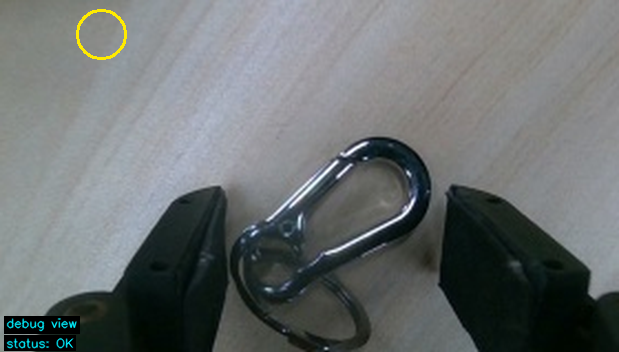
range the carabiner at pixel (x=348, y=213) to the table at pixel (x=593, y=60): 0.068 m
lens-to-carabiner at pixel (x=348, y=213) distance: 0.112 m
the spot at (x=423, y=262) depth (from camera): 0.113 m
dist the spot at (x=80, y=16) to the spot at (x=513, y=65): 0.101 m
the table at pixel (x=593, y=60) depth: 0.115 m
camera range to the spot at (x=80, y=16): 0.109 m
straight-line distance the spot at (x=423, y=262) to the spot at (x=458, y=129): 0.032 m
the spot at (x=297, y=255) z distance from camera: 0.110 m
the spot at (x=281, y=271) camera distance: 0.110 m
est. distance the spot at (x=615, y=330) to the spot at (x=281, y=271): 0.067 m
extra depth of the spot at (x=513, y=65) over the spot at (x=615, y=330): 0.052 m
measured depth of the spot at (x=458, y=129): 0.113 m
